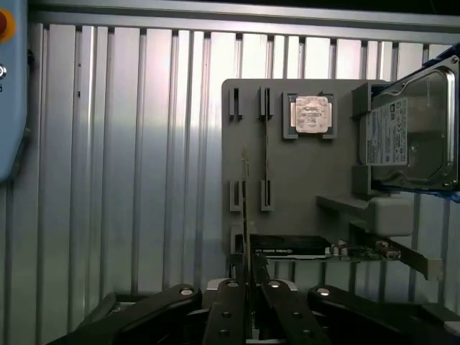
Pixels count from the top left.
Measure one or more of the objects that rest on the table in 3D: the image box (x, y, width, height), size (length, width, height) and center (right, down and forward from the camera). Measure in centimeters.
1. gray plastic holder: [317, 196, 96, 41], [3.5, 2.9, 13.9], [12.0, 3.5, 28.2] cm
2. gray plastic holder: [229, 88, 14, 33], [3.7, 1.5, 2.1], [0.6, -8.1, 34.1] cm

